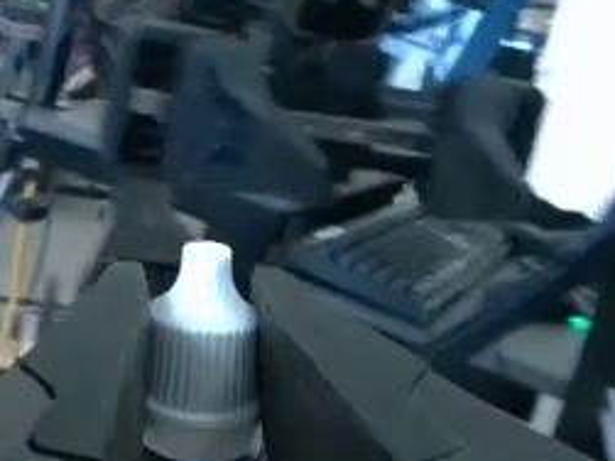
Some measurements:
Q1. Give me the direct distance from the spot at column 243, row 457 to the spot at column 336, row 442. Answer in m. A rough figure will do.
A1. 0.03

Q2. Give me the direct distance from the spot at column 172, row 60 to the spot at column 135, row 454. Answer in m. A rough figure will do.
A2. 0.24

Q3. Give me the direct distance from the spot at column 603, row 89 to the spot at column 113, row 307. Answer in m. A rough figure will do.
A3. 4.05

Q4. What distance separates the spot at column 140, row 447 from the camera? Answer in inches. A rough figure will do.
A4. 3

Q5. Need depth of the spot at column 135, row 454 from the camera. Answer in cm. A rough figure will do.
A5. 8

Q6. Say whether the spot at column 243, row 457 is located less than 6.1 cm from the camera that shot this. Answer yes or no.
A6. No

